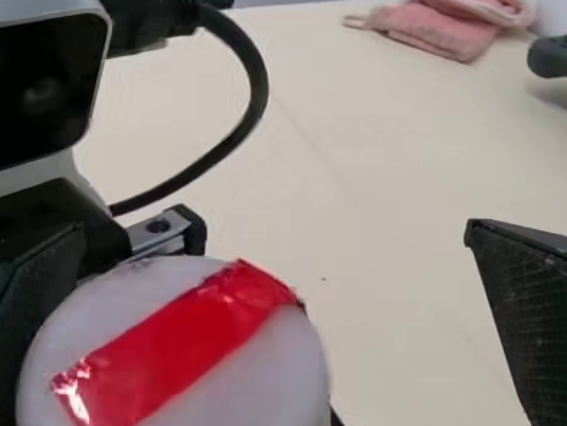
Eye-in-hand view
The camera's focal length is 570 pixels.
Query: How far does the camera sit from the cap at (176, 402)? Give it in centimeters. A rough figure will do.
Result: around 7 centimeters
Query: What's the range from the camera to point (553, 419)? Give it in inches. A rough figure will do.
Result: around 3 inches
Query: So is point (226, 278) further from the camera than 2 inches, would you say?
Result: yes
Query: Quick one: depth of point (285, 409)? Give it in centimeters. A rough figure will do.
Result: around 7 centimeters
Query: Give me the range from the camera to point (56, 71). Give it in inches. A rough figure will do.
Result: around 4 inches
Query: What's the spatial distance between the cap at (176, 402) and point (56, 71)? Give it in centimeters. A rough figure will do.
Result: around 7 centimeters
